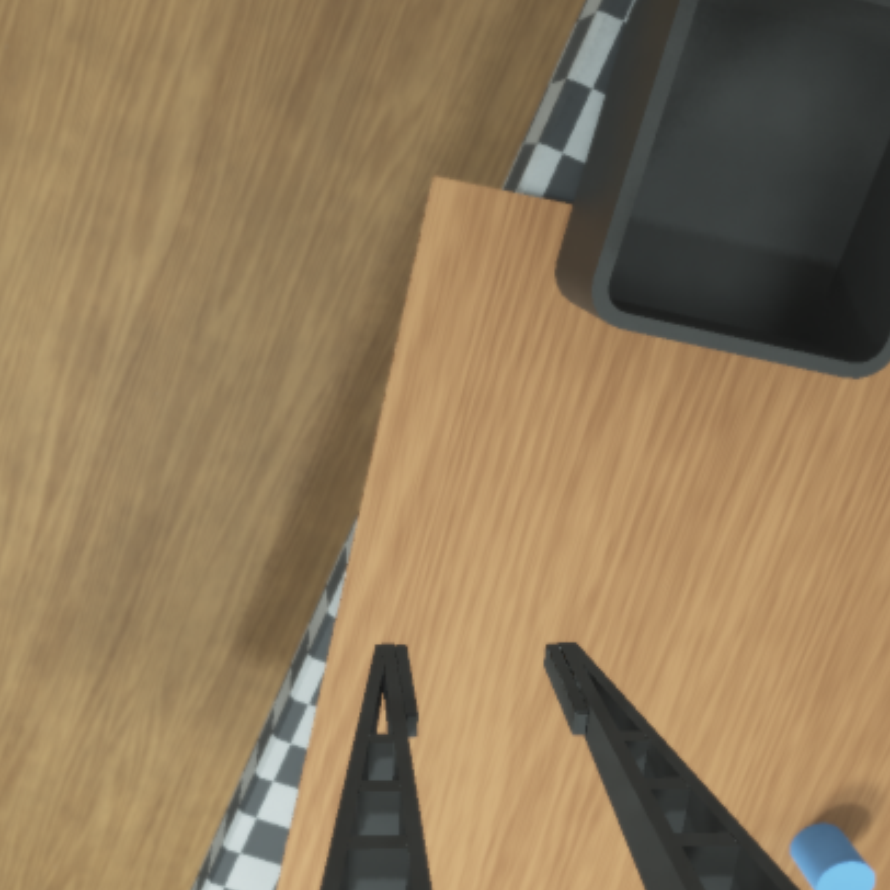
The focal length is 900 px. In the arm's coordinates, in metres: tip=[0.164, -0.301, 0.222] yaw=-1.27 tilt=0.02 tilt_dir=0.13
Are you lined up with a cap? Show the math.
Cap: pixel (831, 864)
Spot straight below the gripper: (403, 428)
Gap right in the picture ≈ 0.169 m
Gap up in the picture ≈ -0.171 m
Picture right, in the arm's axes = (cos(yaw), sin(yaw)) = (cos(-1.27), sin(-1.27)) = (0.296, -0.955)
Picture up, in the arm's axes = (-sin(yaw), cos(yaw)) = (0.955, 0.296)
Move = gap right * picture right + gap up * picture up = 0.169 * (0.296, -0.955) + (-0.171) * (0.955, 0.296) = (-0.113, -0.212) m
New position = tip + move = (0.164, -0.301) + (-0.113, -0.212) = (0.051, -0.513) m
Length of the move = sqrt((-0.113)^2 + (-0.212)^2) = 0.240 m
Lined up (within 0.02 m)? 0.240 >= 0.02, so no
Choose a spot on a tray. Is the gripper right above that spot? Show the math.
Tray: pixel (783, 161)
Spot straight below the gripper: (403, 428)
Gap right in the picture ≈ 0.113 m
Gap up in the picture ≈ 0.083 m
Picture right, in the arm's axes = (cos(yaw), sin(yaw)) = (cos(-1.27), sin(-1.27)) = (0.296, -0.955)
Picture up, in the arm's axes = (-sin(yaw), cos(yaw)) = (0.955, 0.296)
Move = gap right * picture right + gap up * picture up = 0.113 * (0.296, -0.955) + 0.083 * (0.955, 0.296) = (0.113, -0.083) m
New position = tip + move = (0.164, -0.301) + (0.113, -0.083) = (0.277, -0.384) m
Length of the move = sqrt(0.113^2 + (-0.083)^2) = 0.140 m
Lined up (within 0.02 m)? 0.140 >= 0.02, so no
